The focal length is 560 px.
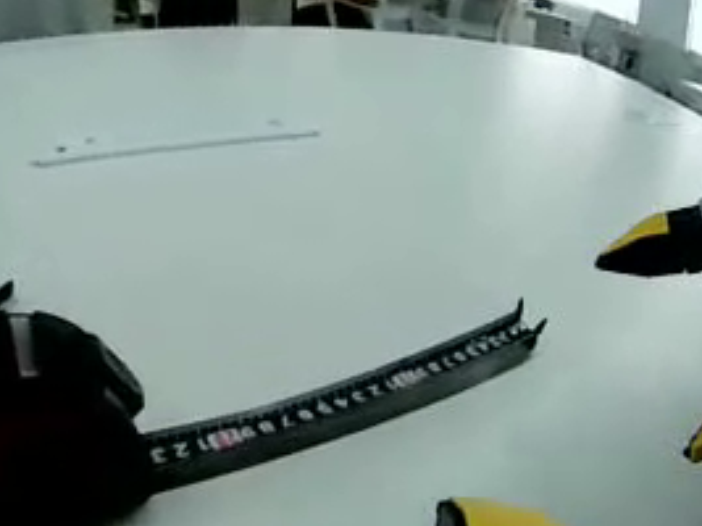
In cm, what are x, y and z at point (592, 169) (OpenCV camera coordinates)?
(31.3, -10.6, 64.9)

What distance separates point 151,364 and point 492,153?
47.2cm

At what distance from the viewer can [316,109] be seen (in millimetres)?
646

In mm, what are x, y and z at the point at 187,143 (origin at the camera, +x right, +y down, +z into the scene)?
(-152, -114, 505)

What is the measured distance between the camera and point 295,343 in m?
0.301

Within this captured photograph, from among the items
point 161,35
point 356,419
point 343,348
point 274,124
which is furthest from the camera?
point 161,35

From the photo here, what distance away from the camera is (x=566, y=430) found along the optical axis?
0.284 meters

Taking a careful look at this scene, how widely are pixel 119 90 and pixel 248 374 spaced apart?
1.614ft

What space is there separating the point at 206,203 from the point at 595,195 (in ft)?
1.385

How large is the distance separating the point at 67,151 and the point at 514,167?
465 millimetres

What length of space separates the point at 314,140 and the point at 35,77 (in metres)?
0.415

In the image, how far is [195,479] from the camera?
0.214m

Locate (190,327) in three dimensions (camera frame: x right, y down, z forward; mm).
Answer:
(-87, 36, 294)

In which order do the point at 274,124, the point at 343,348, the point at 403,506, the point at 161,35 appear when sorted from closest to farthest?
the point at 403,506
the point at 343,348
the point at 274,124
the point at 161,35

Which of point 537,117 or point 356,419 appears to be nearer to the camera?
point 356,419

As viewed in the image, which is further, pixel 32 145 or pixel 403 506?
pixel 32 145

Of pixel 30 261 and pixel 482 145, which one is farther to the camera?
pixel 482 145

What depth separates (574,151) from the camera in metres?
0.693

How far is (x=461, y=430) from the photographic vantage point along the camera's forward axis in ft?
0.893

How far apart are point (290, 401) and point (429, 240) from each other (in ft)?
0.666

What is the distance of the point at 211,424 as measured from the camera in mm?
234

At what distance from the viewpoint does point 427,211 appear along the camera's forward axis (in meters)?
0.464

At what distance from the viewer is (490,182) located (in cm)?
54.5
